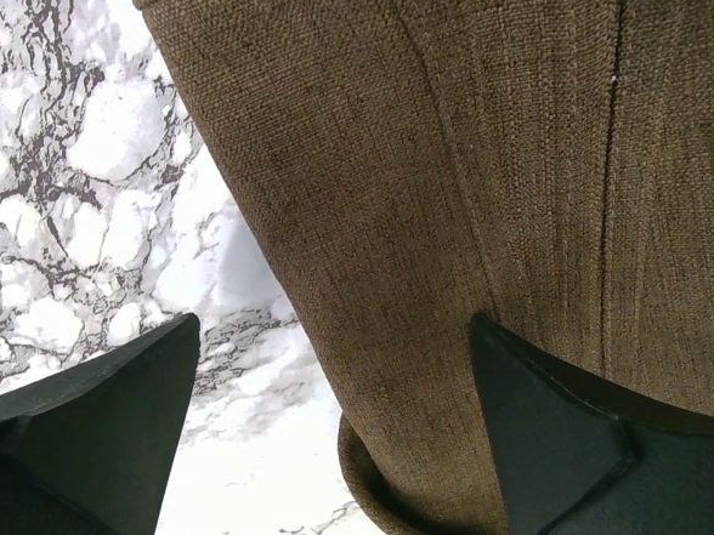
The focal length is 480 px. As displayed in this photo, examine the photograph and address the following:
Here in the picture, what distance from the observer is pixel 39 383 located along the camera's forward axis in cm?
9.1

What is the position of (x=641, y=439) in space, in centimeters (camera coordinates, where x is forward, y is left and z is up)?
(6.0, -3.6, -2.2)

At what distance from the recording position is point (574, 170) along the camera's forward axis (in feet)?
0.38

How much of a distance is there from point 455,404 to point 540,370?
0.06m

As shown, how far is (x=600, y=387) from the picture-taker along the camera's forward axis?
88 millimetres

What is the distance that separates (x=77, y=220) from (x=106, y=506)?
10.4 centimetres

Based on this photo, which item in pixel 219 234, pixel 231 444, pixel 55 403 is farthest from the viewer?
pixel 231 444

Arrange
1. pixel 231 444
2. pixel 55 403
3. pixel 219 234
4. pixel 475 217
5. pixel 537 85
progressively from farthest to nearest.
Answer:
pixel 231 444 > pixel 219 234 > pixel 475 217 > pixel 537 85 > pixel 55 403

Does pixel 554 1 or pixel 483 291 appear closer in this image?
pixel 554 1

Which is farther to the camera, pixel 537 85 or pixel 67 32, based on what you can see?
pixel 67 32

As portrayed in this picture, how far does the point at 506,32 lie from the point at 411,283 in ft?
0.22

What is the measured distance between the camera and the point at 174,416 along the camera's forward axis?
0.416ft

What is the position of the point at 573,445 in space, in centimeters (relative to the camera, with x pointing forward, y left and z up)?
(7.9, -3.6, -3.0)

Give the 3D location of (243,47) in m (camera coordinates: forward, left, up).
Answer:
(0.102, 0.024, 0.047)

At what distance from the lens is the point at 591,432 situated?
7.3cm

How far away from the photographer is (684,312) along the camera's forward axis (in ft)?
0.44

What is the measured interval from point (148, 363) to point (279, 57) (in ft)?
0.25

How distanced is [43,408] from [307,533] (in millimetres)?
193

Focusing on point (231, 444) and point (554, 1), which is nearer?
point (554, 1)

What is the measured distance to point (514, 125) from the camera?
0.365ft

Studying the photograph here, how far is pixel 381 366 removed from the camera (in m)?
0.15

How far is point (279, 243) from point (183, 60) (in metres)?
0.05

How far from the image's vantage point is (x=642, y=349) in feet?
0.47
